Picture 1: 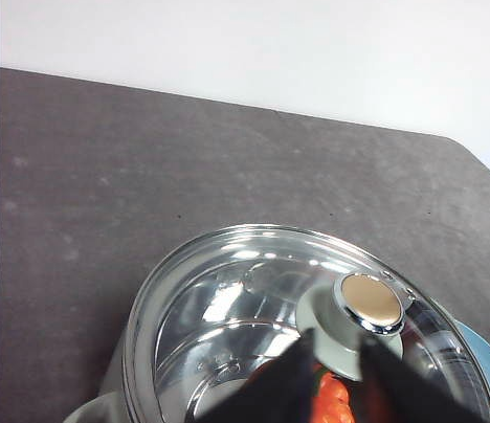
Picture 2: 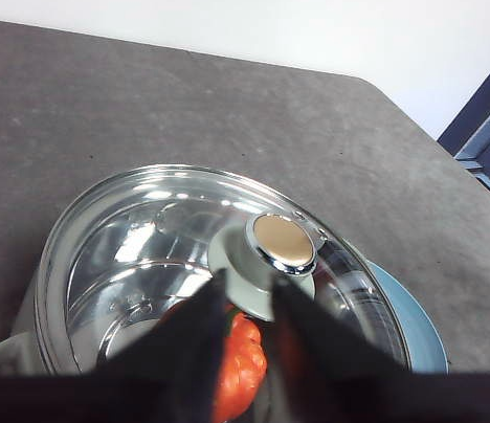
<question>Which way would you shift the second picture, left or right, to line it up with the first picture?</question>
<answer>right</answer>
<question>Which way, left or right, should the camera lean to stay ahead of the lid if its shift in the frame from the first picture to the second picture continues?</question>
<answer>left</answer>
